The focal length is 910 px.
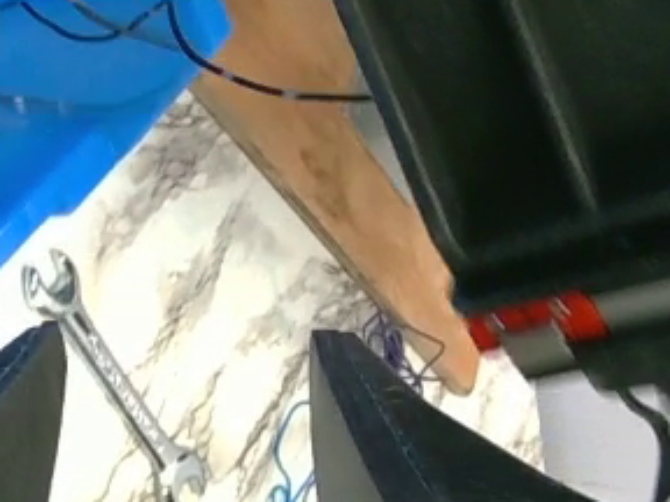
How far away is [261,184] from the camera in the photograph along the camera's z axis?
46.2 cm

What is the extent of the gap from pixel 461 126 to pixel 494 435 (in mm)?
654

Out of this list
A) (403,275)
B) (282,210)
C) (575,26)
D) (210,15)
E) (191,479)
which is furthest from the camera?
(403,275)

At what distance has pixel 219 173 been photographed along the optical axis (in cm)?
43.3

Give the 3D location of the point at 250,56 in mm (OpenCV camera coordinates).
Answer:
(-41, -92, 428)

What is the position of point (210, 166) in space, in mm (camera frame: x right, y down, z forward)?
(-59, -40, 427)

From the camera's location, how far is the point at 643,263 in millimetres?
134

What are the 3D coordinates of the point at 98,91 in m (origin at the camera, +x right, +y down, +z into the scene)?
(-0.074, -0.050, 0.278)

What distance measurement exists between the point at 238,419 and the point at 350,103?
0.602ft

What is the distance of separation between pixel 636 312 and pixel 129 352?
0.284 metres

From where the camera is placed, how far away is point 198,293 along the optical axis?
422 mm

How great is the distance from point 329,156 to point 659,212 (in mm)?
366

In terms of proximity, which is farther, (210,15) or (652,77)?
(210,15)

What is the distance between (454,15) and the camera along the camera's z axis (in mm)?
136

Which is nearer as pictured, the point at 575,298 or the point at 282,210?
the point at 575,298

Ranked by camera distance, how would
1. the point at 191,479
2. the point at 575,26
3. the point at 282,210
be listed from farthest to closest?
1. the point at 282,210
2. the point at 191,479
3. the point at 575,26

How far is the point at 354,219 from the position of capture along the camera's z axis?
524 mm

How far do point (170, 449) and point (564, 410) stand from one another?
549mm

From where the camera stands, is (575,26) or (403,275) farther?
(403,275)

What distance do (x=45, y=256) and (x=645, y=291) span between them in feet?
0.846

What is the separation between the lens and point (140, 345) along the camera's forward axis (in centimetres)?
39.0

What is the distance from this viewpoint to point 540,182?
5.68 inches

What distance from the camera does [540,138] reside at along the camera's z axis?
0.141 metres
